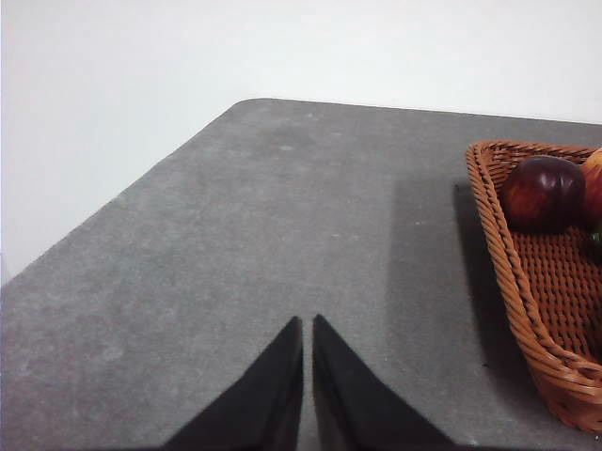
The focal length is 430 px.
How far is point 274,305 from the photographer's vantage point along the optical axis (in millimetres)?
297

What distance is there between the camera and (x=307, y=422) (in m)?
0.225

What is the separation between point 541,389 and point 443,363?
0.053m

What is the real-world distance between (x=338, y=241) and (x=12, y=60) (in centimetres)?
75.9

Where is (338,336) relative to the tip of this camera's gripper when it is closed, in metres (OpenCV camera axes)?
(0.007, -0.001, -0.015)

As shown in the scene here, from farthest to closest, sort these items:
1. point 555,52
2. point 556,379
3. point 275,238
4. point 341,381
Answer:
point 555,52
point 275,238
point 556,379
point 341,381

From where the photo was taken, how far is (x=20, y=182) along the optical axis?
0.870 m

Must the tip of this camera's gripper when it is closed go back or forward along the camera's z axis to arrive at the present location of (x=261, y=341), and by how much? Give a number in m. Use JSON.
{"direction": "forward", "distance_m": 0.146}

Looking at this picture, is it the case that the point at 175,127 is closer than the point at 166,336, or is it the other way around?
the point at 166,336

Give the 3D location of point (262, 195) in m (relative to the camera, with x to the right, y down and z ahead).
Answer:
(-0.046, -0.031, 0.432)

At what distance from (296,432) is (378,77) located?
657 millimetres

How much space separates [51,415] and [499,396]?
24.1 centimetres

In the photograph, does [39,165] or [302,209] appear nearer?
[302,209]

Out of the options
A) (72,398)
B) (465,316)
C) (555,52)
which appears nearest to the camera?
(72,398)

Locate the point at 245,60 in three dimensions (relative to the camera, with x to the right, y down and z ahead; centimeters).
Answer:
(-10.5, -27.6, 71.2)

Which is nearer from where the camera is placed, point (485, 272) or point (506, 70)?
point (485, 272)

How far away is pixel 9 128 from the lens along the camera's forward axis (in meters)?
0.824

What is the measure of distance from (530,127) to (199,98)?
542 millimetres

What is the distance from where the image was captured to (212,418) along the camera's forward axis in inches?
2.93

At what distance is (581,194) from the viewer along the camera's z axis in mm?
343

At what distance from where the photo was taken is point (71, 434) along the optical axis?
21.4cm

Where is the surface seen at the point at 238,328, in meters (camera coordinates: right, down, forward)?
(-0.045, 0.067, 0.278)

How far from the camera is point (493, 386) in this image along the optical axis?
0.245m

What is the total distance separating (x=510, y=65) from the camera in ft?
2.132

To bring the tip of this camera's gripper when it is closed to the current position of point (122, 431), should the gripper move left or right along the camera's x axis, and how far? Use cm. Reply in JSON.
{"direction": "left", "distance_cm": 9.4}

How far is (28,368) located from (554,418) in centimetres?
29.4

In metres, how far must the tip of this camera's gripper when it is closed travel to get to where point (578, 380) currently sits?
0.136
